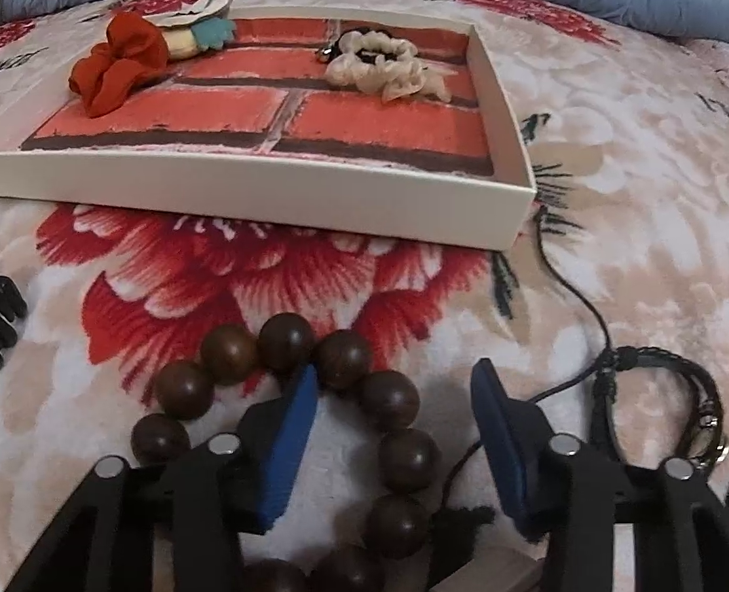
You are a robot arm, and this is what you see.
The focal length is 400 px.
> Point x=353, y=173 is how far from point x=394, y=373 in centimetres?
~7.0 cm
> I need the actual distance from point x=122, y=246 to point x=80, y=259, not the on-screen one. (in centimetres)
~2.3 cm
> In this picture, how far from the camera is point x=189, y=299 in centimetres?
~14.5 cm
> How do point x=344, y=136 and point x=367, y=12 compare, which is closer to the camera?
point x=344, y=136
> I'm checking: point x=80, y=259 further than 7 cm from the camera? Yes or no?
yes
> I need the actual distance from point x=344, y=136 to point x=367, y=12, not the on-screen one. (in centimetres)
~16.9 cm
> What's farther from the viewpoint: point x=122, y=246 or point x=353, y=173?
point x=122, y=246
